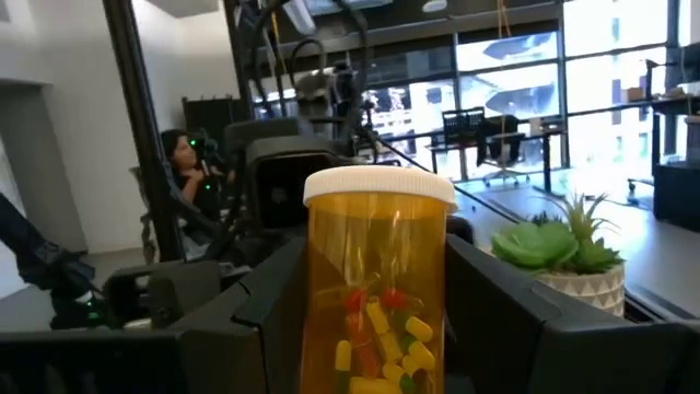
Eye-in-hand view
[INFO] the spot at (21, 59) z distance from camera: 344.0 cm.
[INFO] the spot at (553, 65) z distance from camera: 405.6 cm.
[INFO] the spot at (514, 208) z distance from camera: 346.0 cm.
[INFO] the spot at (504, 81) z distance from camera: 413.3 cm.
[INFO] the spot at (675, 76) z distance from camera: 314.7 cm.
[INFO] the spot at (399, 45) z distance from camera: 413.6 cm.
